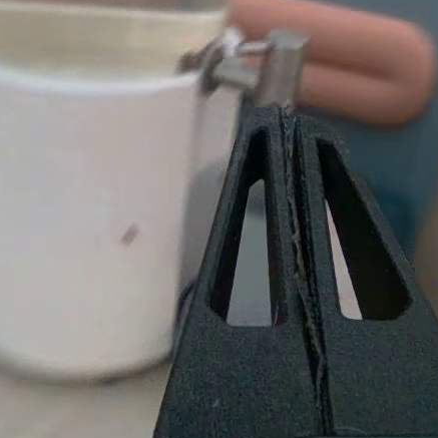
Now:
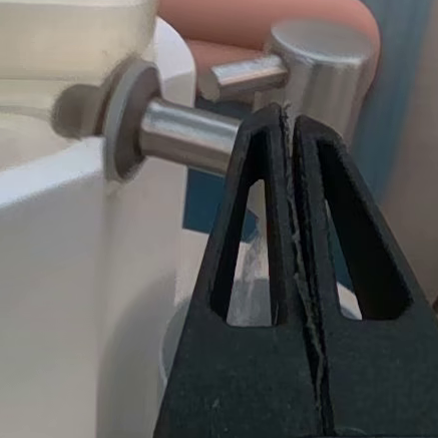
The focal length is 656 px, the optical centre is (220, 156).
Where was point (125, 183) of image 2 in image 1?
[209, 101]
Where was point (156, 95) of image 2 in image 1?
[226, 61]
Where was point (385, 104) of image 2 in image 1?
out of view
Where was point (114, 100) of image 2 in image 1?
[207, 61]
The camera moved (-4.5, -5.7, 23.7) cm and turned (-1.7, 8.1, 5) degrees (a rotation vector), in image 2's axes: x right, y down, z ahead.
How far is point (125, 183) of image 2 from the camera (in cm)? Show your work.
Same point in image 1: (209, 101)
Lens distortion: small
With the camera's turn undone = (209, 101) rotated by (1.7, -8.1, -5) degrees = (110, 86)
Parallax in y = 86 − 183 = -97 px
Pixels from centre = 86 − 156 = -70 px
Depth = (focal length × move down − pixels from centre × move ahead) ÷ parallax = (656 × (-5.7) − (-70) × 23.7) ÷ (-97) = (-3739.2 − (-1659)) ÷ (-97) = -2080.2 ÷ (-97) = 21.4 cm
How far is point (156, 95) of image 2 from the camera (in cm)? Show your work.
Same point in image 1: (226, 61)
Lens distortion: small
With the camera's turn undone = (226, 61) rotated by (1.7, -8.1, -5) degrees = (123, 44)
Parallax in y = 44 − 95 = -51 px
Pixels from centre = 44 − 156 = -112 px
Depth = (focal length × move down − pixels from centre × move ahead) ÷ parallax = (656 × (-5.7) − (-112) × 23.7) ÷ (-51) = (-3739.2 − (-2654.4)) ÷ (-51) = -1084.8 ÷ (-51) = 21.3 cm
